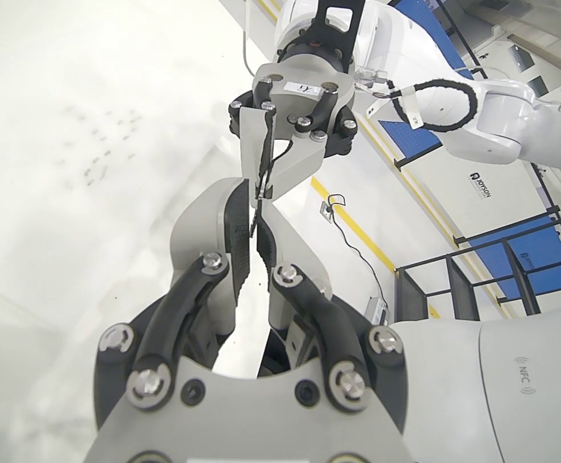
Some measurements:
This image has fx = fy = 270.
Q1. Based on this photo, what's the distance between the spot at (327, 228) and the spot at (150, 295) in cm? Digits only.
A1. 177.7

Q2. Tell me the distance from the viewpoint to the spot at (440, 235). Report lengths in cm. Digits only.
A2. 404.7

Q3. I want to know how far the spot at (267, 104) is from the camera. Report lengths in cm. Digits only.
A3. 16.1

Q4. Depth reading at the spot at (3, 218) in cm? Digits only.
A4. 17.0

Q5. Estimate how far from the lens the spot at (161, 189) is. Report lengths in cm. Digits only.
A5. 27.5

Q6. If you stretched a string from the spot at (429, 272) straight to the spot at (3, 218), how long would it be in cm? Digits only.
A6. 326.8

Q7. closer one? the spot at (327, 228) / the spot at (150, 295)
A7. spot at (150, 295)

